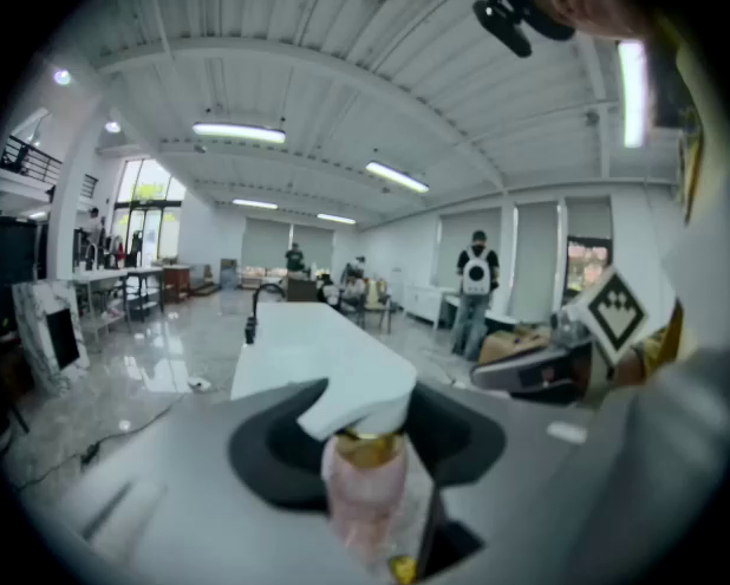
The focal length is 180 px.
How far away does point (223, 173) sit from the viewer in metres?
2.87

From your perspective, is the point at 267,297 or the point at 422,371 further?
the point at 267,297

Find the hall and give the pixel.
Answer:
(475, 290)

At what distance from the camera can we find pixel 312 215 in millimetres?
5438

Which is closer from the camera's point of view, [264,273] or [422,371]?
[422,371]

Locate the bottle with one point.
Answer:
[364,496]

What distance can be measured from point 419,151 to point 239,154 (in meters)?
2.84

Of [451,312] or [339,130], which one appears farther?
[451,312]

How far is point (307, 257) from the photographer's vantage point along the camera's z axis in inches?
224.95

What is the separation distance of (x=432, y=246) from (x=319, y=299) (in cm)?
292.8

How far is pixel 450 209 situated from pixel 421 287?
76.66 inches

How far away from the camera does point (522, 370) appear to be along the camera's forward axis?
12.7 cm

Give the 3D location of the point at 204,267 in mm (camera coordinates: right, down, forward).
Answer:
(-4918, -757, 4366)

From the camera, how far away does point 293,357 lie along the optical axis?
1484 mm

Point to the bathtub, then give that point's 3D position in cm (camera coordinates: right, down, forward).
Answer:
(299, 343), at (-66.5, 51.8, 171.2)

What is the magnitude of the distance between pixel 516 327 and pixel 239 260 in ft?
22.12

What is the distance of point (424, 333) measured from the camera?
3067 millimetres

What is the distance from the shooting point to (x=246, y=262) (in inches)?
193.88

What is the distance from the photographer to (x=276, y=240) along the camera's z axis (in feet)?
17.05

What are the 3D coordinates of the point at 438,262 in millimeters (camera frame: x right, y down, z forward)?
(1771, -709, 4056)
